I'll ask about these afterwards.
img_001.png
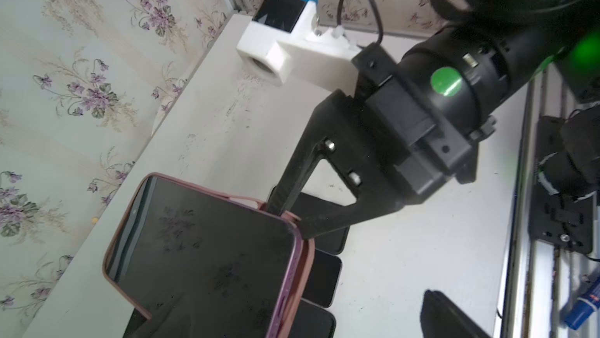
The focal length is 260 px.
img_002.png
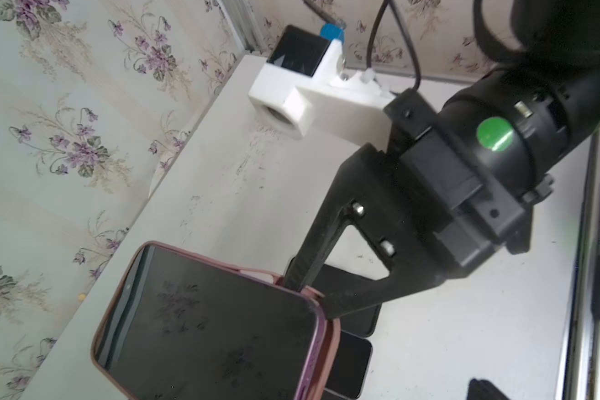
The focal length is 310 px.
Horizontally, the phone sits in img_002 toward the left.
